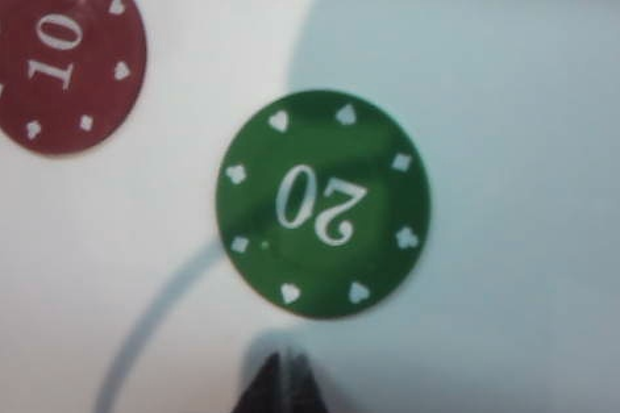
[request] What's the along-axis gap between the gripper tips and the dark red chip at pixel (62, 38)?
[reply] Something like 4.6 cm.
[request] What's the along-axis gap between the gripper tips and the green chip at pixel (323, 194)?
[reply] Something like 1.9 cm.
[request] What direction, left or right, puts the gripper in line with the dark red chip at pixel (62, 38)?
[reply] Pretty sure it's left.
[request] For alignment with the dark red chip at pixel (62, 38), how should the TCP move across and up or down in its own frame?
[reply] The gripper should go 4.7 cm to the left and 3.4 cm up.
